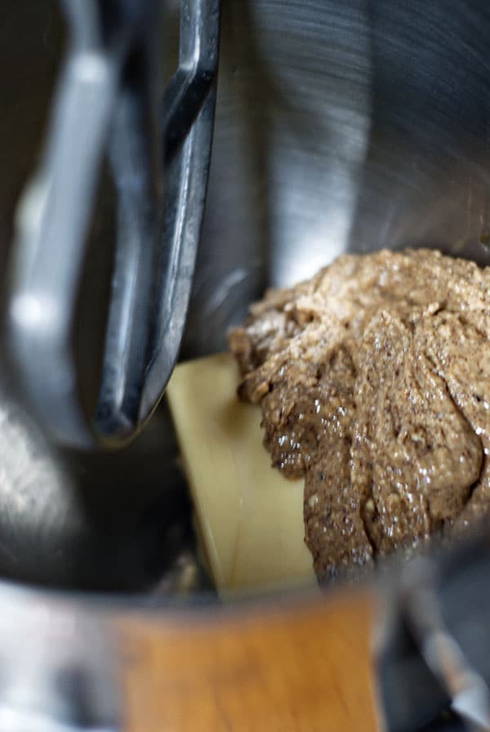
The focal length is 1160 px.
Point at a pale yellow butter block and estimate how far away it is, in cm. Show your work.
Position in the image: (237, 483)
Opposite edges: (193, 362), (274, 586)
Apparent span = sqrt((274 - 193)^2 + (586 - 362)^2) = 238 px
Physical span ≈ 8.5 cm
Depth = focal length * physical span / apparent span = 1160 * 8.5 / 238 = 41.4 cm
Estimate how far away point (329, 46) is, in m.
0.417
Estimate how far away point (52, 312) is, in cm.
27.5
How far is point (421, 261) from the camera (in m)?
0.416
